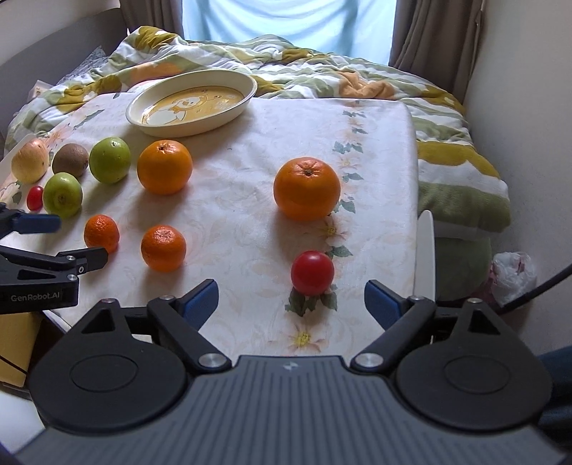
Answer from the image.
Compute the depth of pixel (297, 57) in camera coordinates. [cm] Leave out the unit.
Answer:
101.7
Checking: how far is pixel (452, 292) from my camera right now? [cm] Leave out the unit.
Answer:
53.8
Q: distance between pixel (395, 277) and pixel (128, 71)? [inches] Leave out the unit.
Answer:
46.3
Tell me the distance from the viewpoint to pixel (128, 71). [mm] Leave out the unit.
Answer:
823
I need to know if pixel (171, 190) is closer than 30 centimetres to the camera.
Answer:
Yep
